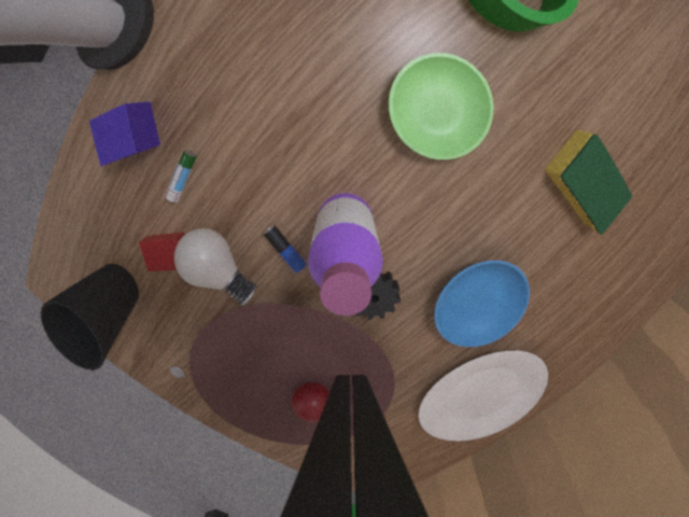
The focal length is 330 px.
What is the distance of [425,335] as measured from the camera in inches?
14.70

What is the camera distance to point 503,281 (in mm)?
336

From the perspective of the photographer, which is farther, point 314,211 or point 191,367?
point 191,367

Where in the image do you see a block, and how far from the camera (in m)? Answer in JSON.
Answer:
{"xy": [159, 251], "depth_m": 0.304}

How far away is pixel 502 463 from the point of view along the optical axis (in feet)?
1.578

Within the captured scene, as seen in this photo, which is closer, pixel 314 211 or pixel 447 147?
pixel 447 147

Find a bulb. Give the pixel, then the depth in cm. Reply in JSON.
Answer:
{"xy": [211, 264], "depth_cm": 27.7}

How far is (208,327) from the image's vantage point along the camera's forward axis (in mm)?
343

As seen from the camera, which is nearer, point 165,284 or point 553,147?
point 553,147

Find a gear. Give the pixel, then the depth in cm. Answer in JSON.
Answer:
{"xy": [382, 296], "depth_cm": 32.9}

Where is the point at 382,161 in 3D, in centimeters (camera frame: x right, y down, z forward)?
(3.4, -8.6, 28.6)

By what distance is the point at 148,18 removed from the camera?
210 millimetres

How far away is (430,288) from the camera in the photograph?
1.131 ft

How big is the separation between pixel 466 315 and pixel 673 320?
42.3 cm

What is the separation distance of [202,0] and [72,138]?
0.665 ft

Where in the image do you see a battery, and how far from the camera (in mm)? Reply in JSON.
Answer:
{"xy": [284, 249], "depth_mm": 309}

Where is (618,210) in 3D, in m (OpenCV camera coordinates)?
(0.288, -0.050, 0.267)

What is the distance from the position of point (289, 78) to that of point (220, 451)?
2229 millimetres

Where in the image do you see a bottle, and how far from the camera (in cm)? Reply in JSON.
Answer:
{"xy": [345, 254], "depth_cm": 20.6}

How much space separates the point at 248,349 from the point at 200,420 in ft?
0.667

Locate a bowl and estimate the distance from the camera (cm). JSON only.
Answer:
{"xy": [440, 106], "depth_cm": 26.0}

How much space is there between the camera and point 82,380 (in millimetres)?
1579

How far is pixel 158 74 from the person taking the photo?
0.802ft
